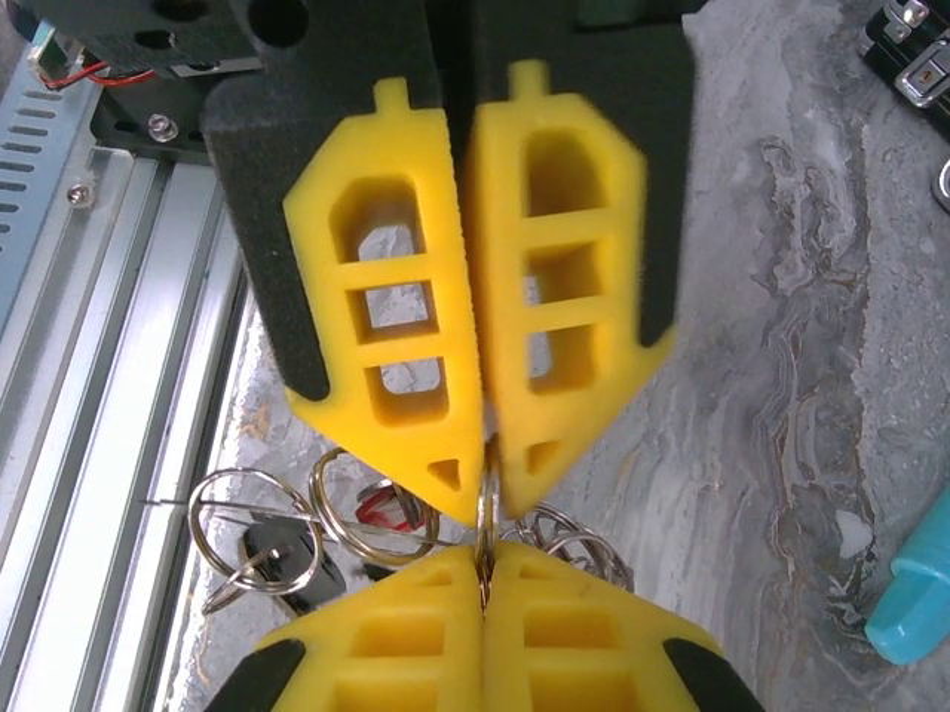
[request] What sign is the metal strip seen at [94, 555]'s horizontal offset from centre if rightward counts as positive, negative or positive? Answer in JSON.
[reply] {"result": "negative"}
[request] Suppose someone pokes the metal strip so it slides left in the picture; does it go toward the centre or away from the centre of the frame? Answer in JSON.
[reply] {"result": "away from the centre"}
